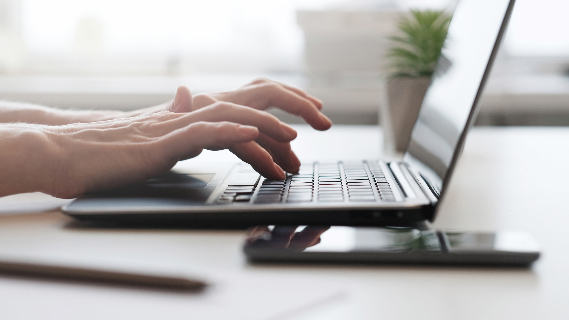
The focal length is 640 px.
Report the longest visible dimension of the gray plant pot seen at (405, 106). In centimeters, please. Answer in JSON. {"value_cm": 7.2}
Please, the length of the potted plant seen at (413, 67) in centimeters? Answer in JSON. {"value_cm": 14.1}
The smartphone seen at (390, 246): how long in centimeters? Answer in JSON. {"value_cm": 14.3}
